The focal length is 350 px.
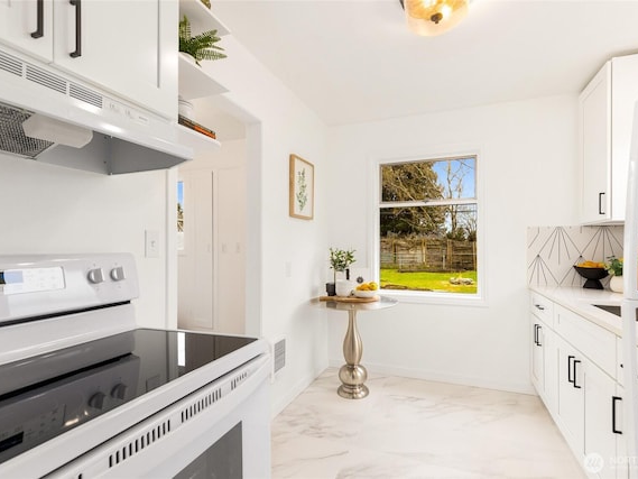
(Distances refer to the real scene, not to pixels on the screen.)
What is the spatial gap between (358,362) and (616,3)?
9.05 ft

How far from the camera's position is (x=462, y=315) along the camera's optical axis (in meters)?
3.10

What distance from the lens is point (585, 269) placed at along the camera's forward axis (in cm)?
260

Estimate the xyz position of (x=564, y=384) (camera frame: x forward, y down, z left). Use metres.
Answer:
(2.04, 0.85, -1.44)

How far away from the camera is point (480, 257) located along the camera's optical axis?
3.07 m

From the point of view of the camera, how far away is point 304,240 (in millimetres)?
3066

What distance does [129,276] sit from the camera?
3.97 feet

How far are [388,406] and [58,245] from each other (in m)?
2.36

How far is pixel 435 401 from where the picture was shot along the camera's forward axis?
2.72 metres

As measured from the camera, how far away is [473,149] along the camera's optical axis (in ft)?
10.1

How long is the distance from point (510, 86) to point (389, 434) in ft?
8.80

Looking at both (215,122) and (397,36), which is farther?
(215,122)

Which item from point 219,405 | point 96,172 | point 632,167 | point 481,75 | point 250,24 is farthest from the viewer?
point 481,75

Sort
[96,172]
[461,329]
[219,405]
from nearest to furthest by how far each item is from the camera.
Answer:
[219,405]
[96,172]
[461,329]

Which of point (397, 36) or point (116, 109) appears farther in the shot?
point (397, 36)

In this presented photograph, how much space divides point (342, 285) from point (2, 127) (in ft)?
7.92

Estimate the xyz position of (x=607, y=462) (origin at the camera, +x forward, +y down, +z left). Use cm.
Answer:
(148, 96, -124)

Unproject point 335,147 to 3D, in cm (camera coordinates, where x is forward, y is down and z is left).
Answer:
(358, -94, -17)

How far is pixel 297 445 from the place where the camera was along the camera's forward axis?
214 centimetres

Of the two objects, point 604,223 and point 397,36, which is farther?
point 604,223

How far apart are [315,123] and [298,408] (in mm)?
2448

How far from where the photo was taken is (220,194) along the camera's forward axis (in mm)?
4178

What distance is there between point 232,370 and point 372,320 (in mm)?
2689
